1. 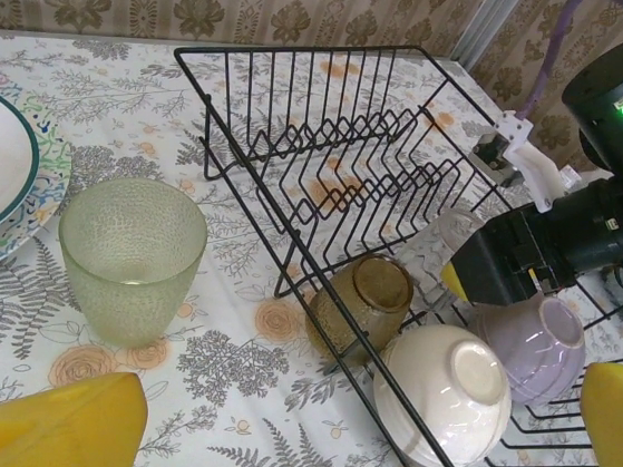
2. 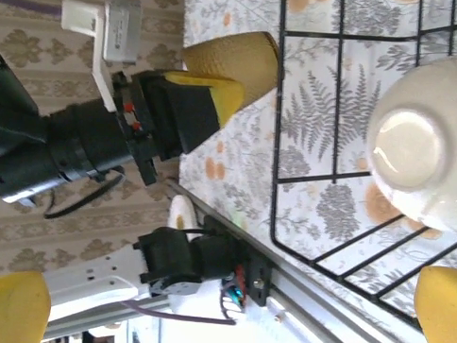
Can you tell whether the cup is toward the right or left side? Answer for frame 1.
Left.
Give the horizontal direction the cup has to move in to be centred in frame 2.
Left.
